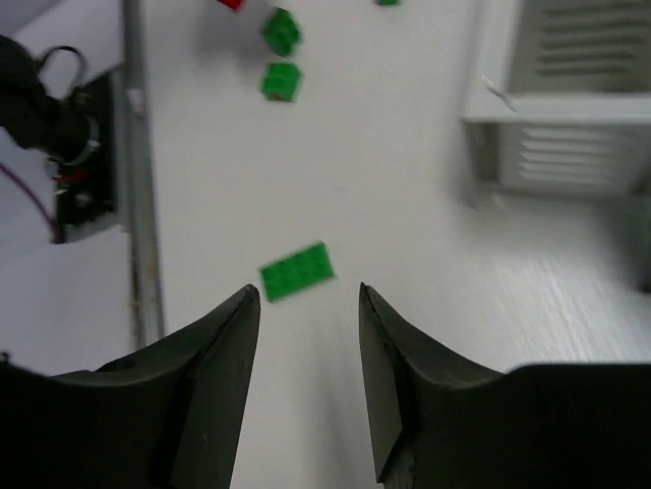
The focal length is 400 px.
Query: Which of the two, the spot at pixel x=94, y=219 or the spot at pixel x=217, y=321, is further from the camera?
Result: spot at pixel x=94, y=219
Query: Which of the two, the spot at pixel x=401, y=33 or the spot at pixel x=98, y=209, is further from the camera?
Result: spot at pixel x=98, y=209
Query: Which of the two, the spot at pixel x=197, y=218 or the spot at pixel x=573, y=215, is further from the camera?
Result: spot at pixel x=197, y=218
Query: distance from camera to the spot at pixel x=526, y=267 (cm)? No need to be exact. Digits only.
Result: 28
